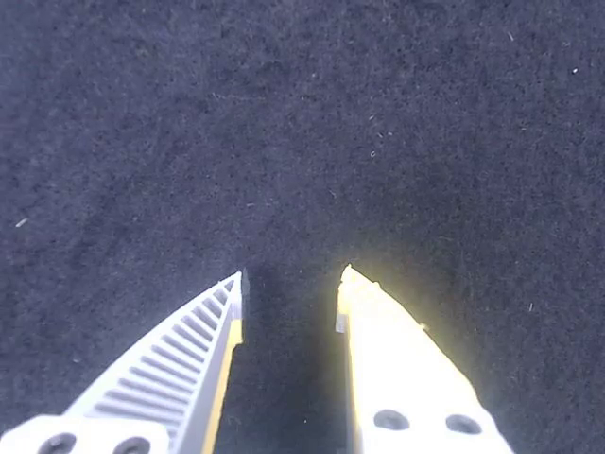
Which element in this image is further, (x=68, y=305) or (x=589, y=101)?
(x=589, y=101)

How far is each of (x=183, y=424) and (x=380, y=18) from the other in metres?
0.121

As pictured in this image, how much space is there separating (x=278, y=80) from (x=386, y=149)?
1.56 inches

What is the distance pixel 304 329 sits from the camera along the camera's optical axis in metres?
0.134

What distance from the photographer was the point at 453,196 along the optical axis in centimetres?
14.2

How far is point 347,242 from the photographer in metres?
0.135

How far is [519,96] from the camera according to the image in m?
0.145

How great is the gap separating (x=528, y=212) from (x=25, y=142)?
0.157 m

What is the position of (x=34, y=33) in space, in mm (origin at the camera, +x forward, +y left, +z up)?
(113, 68, 49)

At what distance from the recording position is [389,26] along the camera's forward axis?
0.133 m

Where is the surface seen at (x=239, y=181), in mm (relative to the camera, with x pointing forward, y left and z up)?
(126, 15, 12)

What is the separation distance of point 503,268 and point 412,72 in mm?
73

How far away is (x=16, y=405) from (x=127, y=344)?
0.033 m

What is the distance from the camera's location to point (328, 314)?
13.6 cm

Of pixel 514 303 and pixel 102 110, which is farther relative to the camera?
pixel 514 303

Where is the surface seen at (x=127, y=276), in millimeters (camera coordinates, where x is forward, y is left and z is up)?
(122, 46, -16)

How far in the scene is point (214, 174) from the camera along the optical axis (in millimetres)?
124

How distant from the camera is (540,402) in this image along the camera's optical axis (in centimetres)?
15.5

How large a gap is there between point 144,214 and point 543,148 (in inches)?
5.22

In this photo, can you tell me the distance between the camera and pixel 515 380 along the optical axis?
15.2 cm
